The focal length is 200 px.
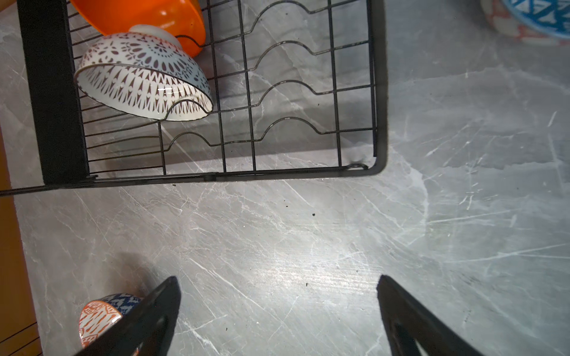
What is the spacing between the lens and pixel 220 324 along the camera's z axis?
0.284 m

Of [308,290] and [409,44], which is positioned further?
[308,290]

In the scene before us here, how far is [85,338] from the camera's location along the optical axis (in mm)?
294

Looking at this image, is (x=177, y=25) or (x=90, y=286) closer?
(x=177, y=25)

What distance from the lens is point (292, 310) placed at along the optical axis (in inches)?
9.77

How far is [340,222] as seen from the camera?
222 millimetres

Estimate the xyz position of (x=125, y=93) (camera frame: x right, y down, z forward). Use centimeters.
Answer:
(-16.9, -8.2, 22.2)

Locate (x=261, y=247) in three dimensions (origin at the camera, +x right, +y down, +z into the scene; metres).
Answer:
(-0.021, 0.089, 0.254)

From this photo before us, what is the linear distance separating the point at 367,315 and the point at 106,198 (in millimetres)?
414

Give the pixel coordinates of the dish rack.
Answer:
(216, 177)

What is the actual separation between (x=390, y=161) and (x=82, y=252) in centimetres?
52.1

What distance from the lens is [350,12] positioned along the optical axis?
20.0 cm

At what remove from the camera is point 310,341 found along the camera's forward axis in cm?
24.5

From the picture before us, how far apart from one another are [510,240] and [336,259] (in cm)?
15.4

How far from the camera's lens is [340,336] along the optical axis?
0.764 feet

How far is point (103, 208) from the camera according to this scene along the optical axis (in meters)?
0.337

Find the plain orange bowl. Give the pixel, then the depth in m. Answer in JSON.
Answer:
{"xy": [139, 12], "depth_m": 0.210}

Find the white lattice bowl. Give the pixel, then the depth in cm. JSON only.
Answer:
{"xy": [145, 77], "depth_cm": 22.9}

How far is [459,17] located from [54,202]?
2.110 ft

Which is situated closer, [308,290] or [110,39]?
[110,39]
